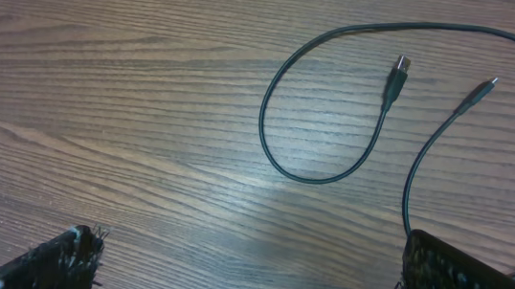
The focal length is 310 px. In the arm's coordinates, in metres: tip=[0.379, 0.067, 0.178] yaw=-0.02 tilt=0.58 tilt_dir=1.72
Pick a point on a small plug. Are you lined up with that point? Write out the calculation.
Small plug: pixel (481, 90)
Going straight down, the gripper lands at: (278, 199)
Gap right in the picture ~ 0.176 m
Gap up in the picture ~ 0.094 m
Picture right, in the arm's axes = (cos(yaw), sin(yaw)) = (cos(-0.02), sin(-0.02)) = (1.000, -0.020)
Picture up, in the arm's axes = (-sin(yaw), cos(yaw)) = (0.020, 1.000)
Move = gap right * picture right + gap up * picture up = 0.176 * (1.000, -0.020) + 0.094 * (0.020, 1.000) = (0.178, 0.090) m
Target = tip + move = (0.379, 0.067) + (0.178, 0.090) = (0.557, 0.157) m
Distance to move = sqrt(0.178**2 + 0.090**2) = 0.199 m
Lined up (within 0.02 m)? 0.199 >= 0.02, so no
